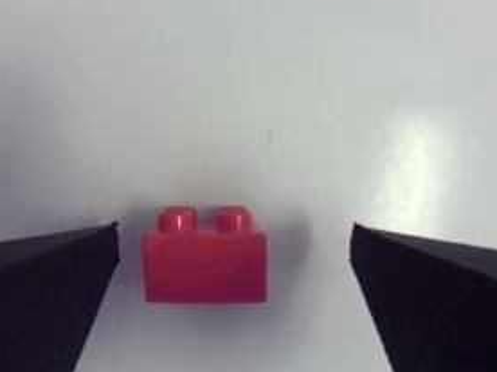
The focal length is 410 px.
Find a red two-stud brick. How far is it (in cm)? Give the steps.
Position in the image: (206, 259)
Endpoints: (143, 255), (265, 255)
Apparent size = 265 - 143 = 122 px
Actual size ≈ 3.1 cm
Distance = focal length × actual size / apparent size = 410 × 3.1 / 122 = 10.4 cm
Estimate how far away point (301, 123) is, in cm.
13.6
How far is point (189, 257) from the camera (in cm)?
10.0
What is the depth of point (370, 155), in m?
0.136
